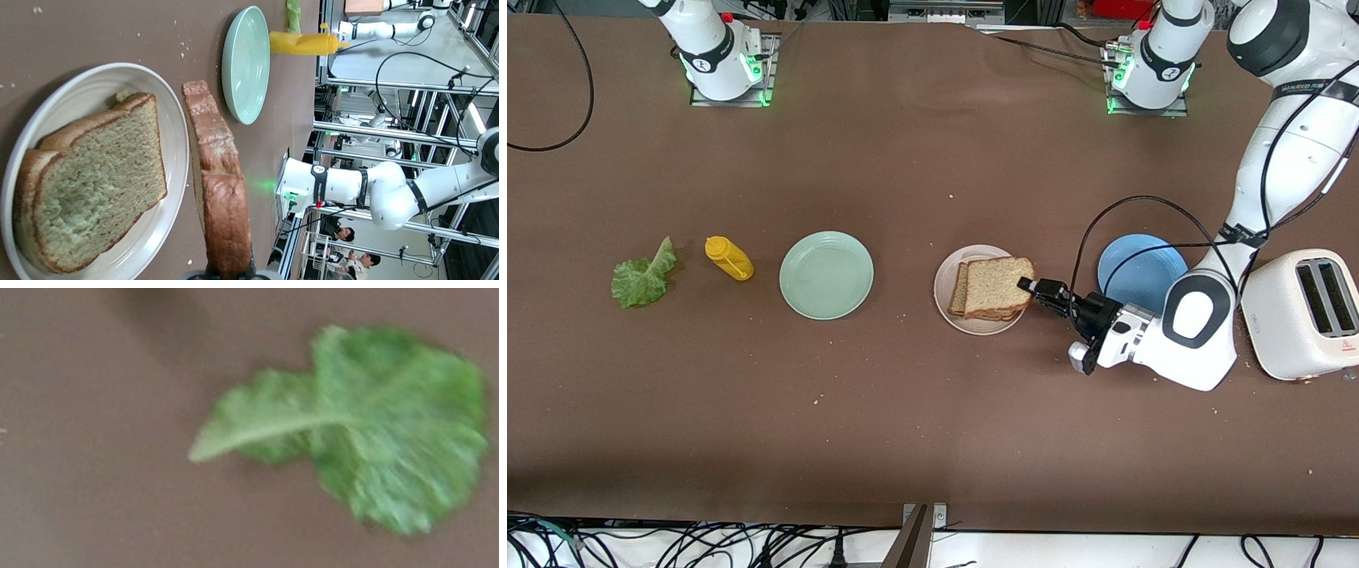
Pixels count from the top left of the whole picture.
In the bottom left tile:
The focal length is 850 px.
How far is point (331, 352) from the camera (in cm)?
49.7
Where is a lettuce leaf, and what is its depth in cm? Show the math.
Pixel: (366, 424)
Edge pixels: (252, 379), (483, 462)
Apparent span = sqrt((483 - 252)^2 + (462 - 379)^2) = 245 px
Real span ≈ 14.2 cm
Distance = focal length * real span / apparent span = 850 * 14.2 / 245 = 49.3 cm
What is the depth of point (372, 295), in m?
0.498
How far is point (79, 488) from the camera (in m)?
0.577
